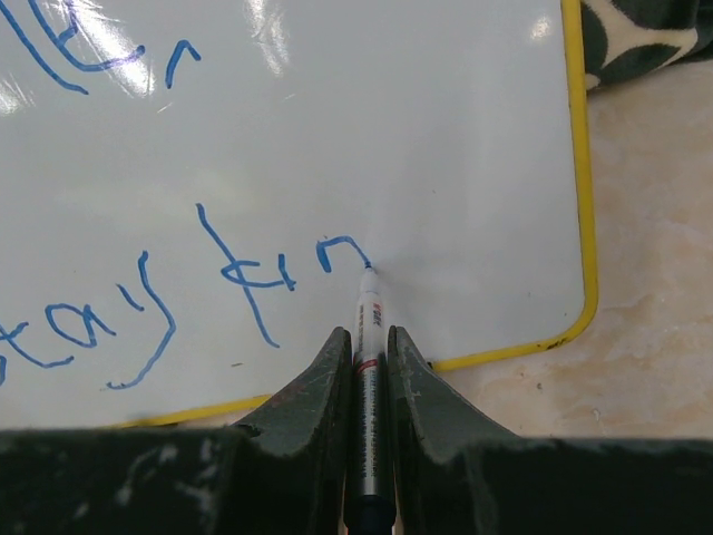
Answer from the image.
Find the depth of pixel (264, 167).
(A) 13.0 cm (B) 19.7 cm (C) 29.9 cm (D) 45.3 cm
(B) 19.7 cm
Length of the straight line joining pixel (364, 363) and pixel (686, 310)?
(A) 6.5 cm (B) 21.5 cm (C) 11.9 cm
(B) 21.5 cm
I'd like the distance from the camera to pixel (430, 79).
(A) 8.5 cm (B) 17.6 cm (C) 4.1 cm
(B) 17.6 cm
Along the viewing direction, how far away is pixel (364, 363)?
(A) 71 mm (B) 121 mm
(B) 121 mm
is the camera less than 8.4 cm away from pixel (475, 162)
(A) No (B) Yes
(A) No
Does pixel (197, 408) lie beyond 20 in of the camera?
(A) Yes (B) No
(B) No
